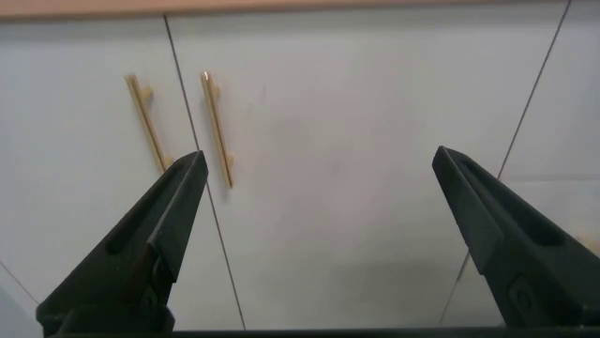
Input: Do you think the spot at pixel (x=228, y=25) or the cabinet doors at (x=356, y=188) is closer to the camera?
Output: Looks like the spot at pixel (x=228, y=25).
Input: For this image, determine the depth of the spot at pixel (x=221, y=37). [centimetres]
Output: Depth: 30 centimetres.
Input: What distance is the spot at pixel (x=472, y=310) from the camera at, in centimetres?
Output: The spot at pixel (x=472, y=310) sits about 60 centimetres away.
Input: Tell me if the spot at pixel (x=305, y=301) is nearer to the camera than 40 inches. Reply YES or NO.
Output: YES
